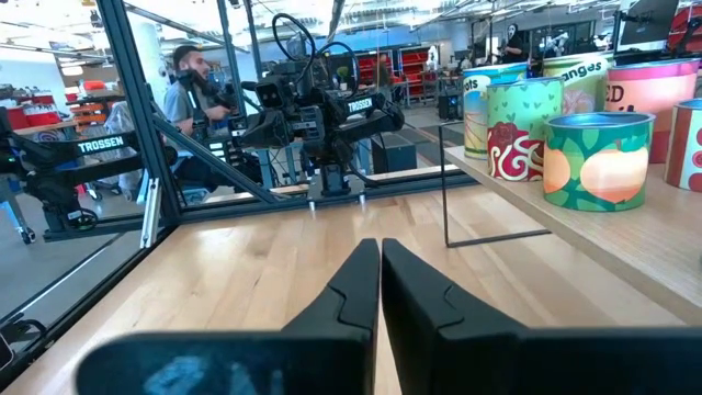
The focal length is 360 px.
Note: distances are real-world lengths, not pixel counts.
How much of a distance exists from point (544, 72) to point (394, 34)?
14.729ft

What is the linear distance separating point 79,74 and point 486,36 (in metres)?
4.99

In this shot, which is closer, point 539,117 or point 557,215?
point 557,215

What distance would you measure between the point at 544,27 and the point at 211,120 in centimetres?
429.1

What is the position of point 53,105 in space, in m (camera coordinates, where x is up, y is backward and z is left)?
(0.993, -3.909, 3.285)

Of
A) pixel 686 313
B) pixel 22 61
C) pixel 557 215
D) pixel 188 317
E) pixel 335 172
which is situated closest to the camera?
pixel 686 313

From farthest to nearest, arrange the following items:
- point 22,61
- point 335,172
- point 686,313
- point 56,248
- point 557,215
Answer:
point 22,61 > point 56,248 > point 335,172 > point 557,215 > point 686,313

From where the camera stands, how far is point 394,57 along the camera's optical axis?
176.37 inches

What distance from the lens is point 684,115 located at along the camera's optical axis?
24.5 centimetres

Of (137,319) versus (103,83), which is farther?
(103,83)

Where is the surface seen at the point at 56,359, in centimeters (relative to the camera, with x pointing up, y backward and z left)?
(-18.4, -39.4, 32.7)

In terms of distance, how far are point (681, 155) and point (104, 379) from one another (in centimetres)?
34.3

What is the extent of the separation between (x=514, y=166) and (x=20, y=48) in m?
5.30

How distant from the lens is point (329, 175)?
763mm

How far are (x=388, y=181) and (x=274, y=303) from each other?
0.45 metres

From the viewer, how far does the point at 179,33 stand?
404.1 centimetres

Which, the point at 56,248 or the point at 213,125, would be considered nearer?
the point at 213,125

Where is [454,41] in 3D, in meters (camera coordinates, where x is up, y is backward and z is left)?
(1.999, -4.583, -1.383)

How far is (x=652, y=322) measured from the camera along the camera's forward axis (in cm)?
32.9

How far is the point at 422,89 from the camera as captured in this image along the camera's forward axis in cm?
466.4

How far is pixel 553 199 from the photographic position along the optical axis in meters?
0.26

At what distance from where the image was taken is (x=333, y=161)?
2.463 feet

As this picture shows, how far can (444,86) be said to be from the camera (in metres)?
4.64
